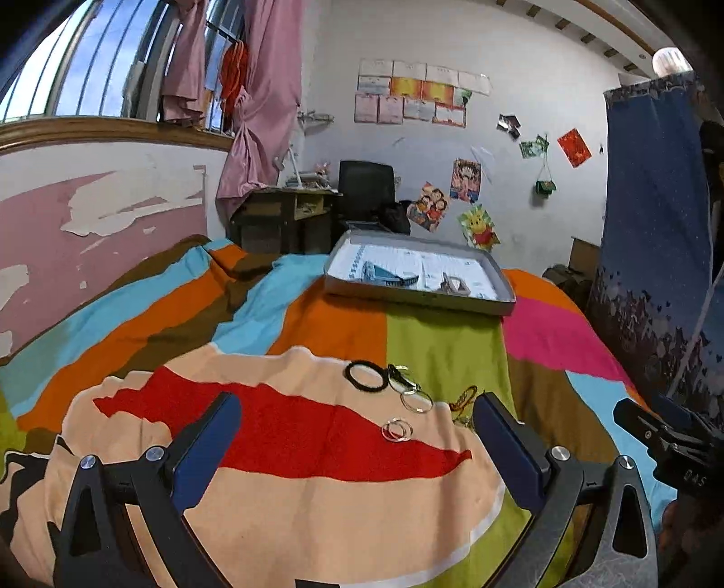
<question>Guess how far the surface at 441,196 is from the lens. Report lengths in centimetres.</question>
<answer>209.9cm.</answer>
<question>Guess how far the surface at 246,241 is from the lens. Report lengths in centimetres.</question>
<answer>133.1cm.</answer>
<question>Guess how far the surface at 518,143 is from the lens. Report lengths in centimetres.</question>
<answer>177.3cm.</answer>
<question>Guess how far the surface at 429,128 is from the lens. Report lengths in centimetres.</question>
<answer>187.2cm.</answer>
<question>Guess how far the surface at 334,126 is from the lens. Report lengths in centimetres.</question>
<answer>196.8cm.</answer>
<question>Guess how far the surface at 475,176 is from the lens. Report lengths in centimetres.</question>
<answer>197.4cm.</answer>
